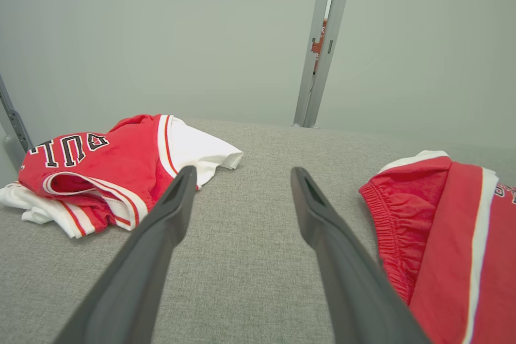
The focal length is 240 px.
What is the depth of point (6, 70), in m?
0.73
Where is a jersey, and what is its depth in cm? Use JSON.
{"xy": [82, 185], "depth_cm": 23.9}
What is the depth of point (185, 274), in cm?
19.9
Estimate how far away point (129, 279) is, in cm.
6.0
